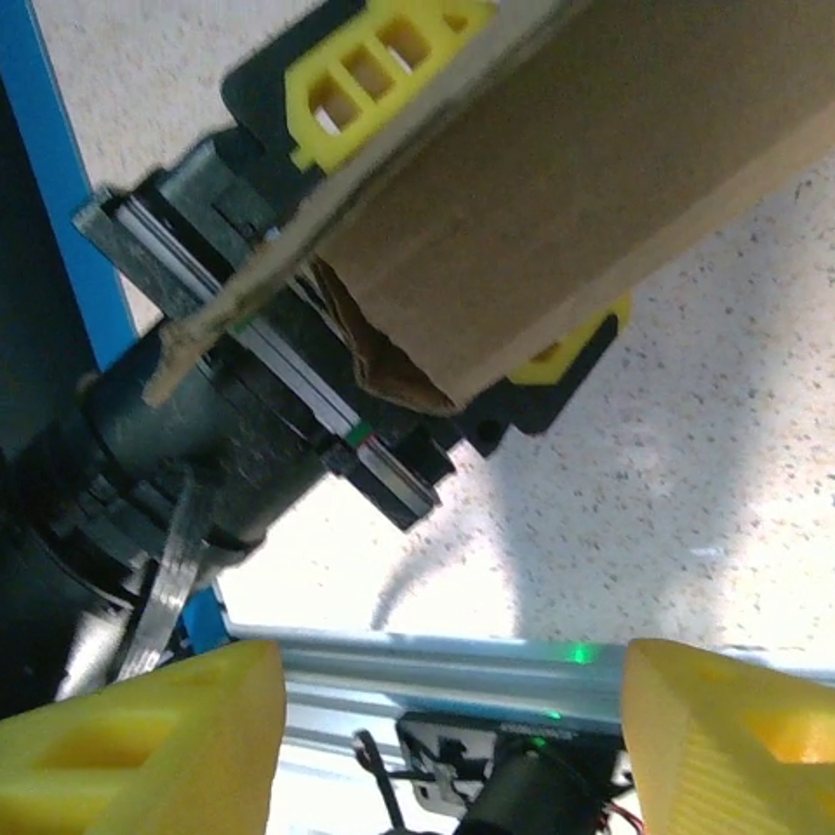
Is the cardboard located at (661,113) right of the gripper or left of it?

right

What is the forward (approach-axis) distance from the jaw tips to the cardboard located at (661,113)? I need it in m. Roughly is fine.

0.04 m

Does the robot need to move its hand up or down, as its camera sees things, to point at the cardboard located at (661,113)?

up

